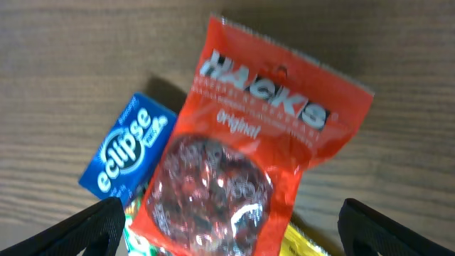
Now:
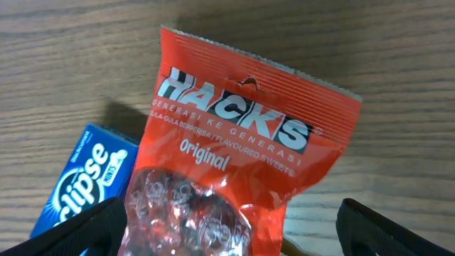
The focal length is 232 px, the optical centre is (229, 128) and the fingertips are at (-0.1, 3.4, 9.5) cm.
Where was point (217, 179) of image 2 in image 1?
[247, 145]
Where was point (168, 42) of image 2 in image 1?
[213, 29]
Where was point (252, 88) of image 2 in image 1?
[282, 75]
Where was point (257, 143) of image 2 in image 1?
[284, 119]
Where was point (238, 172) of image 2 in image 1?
[266, 140]
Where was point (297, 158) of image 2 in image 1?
[316, 135]
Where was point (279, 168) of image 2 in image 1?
[300, 141]
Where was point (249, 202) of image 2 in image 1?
[272, 166]
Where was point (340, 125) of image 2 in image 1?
[354, 113]
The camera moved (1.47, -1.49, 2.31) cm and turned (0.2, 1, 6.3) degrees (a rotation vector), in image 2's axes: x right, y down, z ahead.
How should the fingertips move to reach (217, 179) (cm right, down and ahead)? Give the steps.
In image 1: (247, 145)
Lens distortion: small
With the camera's turn undone = (247, 145) rotated by (-0.2, -1, -6.3) degrees = (245, 144)
Shift in y = 144 − 179 = -35 px
Pixels from centre = 144 − 128 = 16 px
Depth = (focal length × move down − pixels from centre × move ahead) / shift = (232 × (-1.49) − 16 × 2.31) / (-35) = (-345.68 − 36.96) / (-35) = -382.64 / (-35) = 10.9 cm
Right of the camera = (x − centre x) × depth / focal length = (217 − 229) × 10.9 / 232 = -0.6 cm
Down from the camera = (y − centre y) × depth / focal length = (179 − 128) × 10.9 / 232 = 2.4 cm
From the fingertips = (right, down, depth) − fingertips = (-0.6, 2.4, 10.9) − (-0.1, 3.4, 9.5) = (-0.5, -1.0, 1.4) cm
Between the fingers? no
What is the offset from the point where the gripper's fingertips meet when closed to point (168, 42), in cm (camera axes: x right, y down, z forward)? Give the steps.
In image 1: (213, 29)
Lens distortion: small
With the camera's turn undone = (213, 29) rotated by (-0.2, -1, -6.3) degrees = (198, 32)
Shift in x = 198 − 168 = 30 px
Pixels from centre = 198 − 229 = -31 px
Depth = (focal length × move right − pixels from centre × move ahead) / shift = (232 × 1.47 − (-31) × 2.31) / 30 = (341.04 − (-71.61)) / 30 = 412.65 / 30 = 13.8 cm
Right of the camera = (x − centre x) × depth / focal length = (168 − 229) × 13.8 / 232 = -3.6 cm
Down from the camera = (y − centre y) × depth / focal length = (42 − 128) × 13.8 / 232 = -5.1 cm
From the fingertips = (right, down, depth) − fingertips = (-3.6, -5.1, 13.8) − (-0.1, 3.4, 9.5) = (-3.5, -8.5, 4.3) cm
Between the fingers? no
